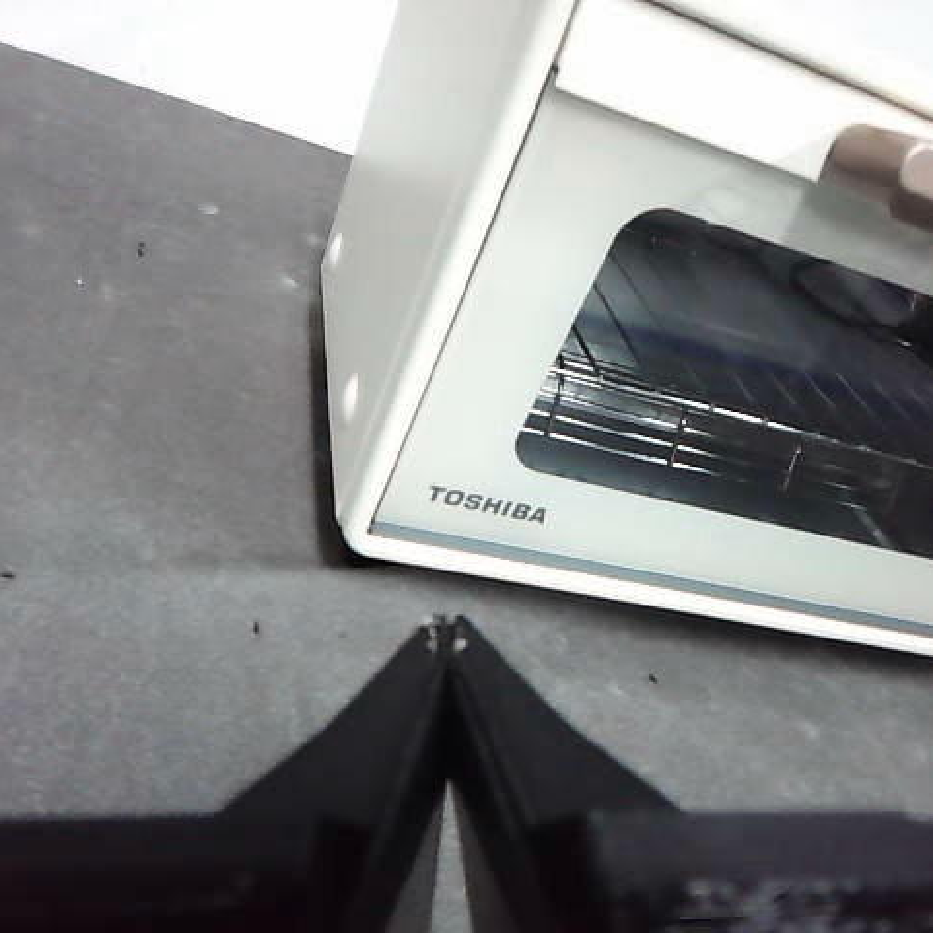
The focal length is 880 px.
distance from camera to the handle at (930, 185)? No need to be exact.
0.20 m
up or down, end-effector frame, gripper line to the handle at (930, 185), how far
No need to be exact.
Up by 0.06 m
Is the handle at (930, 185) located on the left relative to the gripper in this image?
Nope
